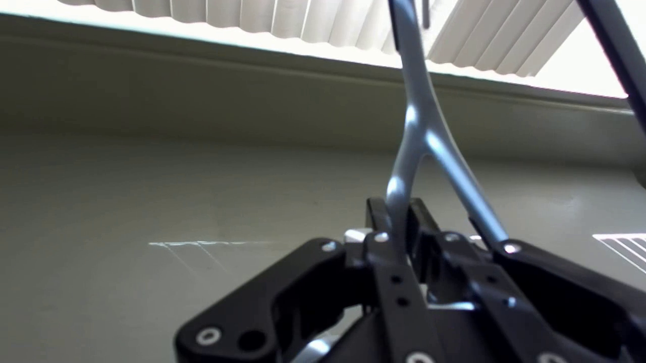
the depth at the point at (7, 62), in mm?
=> Around 242 millimetres
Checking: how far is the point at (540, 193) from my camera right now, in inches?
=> Around 15.5 inches
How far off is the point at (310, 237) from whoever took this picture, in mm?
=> Around 289 millimetres
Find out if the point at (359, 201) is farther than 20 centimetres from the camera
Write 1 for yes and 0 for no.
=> 1
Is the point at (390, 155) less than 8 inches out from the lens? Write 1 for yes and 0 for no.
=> 0
